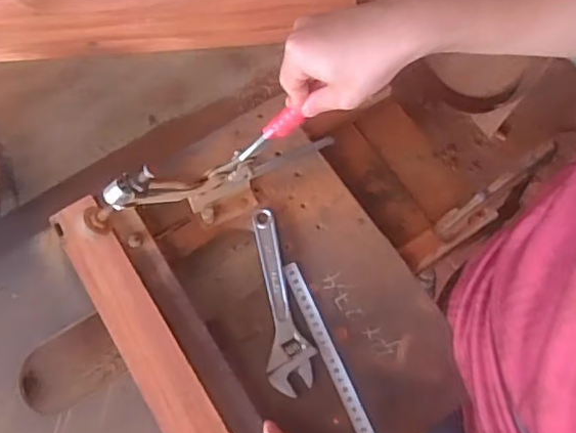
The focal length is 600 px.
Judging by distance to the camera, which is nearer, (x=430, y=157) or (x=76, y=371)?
(x=76, y=371)

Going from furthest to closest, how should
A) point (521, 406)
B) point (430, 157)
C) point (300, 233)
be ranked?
1. point (430, 157)
2. point (300, 233)
3. point (521, 406)

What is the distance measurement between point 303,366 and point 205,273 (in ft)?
0.58

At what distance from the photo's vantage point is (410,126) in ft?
2.57

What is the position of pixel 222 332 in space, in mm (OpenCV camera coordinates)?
(-71, 123, 652)

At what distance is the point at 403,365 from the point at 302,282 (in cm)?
13.3

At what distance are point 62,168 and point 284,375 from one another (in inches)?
15.82

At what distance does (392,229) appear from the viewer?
0.73 m

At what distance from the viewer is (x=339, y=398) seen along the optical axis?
62.2 cm

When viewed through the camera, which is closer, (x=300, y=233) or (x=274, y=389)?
(x=274, y=389)

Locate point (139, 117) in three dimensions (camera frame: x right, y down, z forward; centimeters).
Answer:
(-20.1, -13.4, 79.8)

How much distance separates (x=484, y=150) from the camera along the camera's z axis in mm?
1671

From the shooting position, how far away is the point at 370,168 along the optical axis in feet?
2.52

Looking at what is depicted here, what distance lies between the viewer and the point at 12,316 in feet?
2.14

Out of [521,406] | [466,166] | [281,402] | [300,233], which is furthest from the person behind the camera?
[466,166]

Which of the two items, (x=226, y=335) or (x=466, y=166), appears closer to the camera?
(x=226, y=335)

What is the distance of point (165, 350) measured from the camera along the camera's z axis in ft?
1.99

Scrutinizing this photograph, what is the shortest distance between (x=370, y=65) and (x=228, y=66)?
0.41 metres

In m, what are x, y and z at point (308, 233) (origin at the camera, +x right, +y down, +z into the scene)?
(0.023, 0.019, 0.680)

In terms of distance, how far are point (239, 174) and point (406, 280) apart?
8.47 inches

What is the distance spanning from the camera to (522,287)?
1.547 ft

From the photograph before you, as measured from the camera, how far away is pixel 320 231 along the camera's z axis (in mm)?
682

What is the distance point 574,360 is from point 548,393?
3.8 cm
